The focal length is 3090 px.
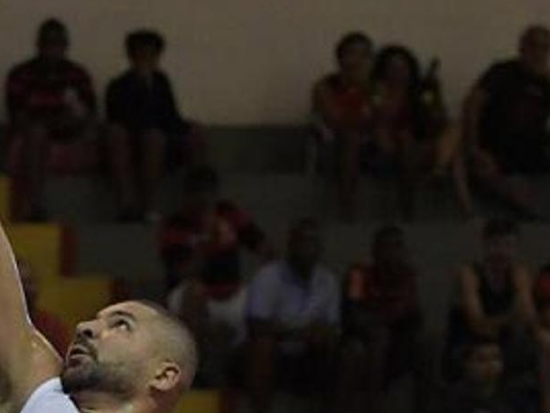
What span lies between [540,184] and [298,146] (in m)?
1.43

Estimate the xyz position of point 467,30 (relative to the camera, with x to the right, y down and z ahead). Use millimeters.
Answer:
(1167, -1069, 18887)

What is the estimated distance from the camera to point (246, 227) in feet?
53.5

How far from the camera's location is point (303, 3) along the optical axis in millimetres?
18624

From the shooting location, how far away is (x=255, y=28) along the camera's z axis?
1851 cm

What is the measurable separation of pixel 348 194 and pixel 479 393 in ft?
9.13

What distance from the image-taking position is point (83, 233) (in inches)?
653

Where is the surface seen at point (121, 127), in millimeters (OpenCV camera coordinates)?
(-835, -428, 16798)

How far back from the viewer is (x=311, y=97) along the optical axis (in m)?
18.4

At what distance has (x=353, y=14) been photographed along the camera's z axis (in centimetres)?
1870

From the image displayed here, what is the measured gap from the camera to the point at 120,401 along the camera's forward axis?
5.95m

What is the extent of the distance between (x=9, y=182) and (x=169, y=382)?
10.8 m

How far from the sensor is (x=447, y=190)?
693 inches

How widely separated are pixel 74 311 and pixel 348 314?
4.97ft

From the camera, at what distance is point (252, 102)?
18418 millimetres

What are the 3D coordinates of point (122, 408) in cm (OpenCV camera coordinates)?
(-29, 39, 594)
